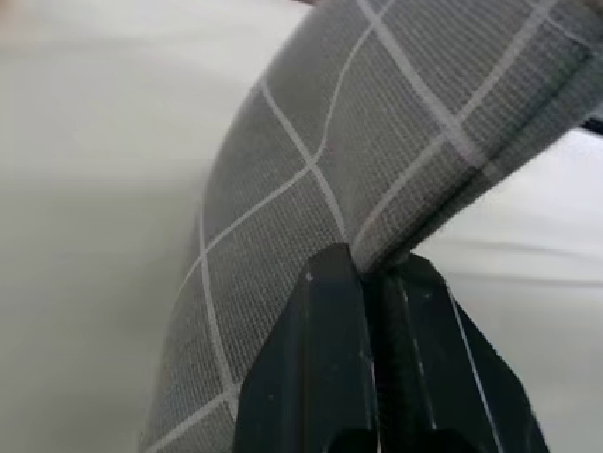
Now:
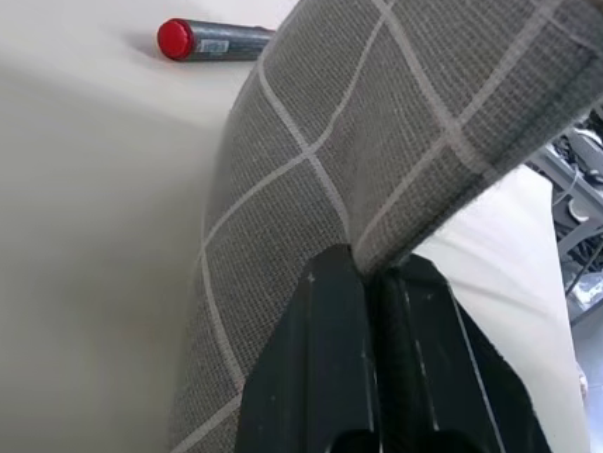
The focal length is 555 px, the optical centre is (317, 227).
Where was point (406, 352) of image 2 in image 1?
on the gripper
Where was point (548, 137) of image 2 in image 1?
on the gripper
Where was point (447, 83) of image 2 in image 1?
on the gripper
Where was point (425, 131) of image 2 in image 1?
on the gripper
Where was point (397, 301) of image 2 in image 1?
on the gripper
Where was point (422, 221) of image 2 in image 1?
on the gripper
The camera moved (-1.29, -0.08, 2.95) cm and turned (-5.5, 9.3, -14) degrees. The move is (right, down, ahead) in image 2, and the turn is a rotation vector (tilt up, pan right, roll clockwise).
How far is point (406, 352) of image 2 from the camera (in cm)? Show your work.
In image 1: it moves with the camera, so can't triangulate
Depth ≈ 6.5 cm
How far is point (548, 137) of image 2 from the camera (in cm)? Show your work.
In image 1: it moves with the camera, so can't triangulate
Depth ≈ 6.8 cm
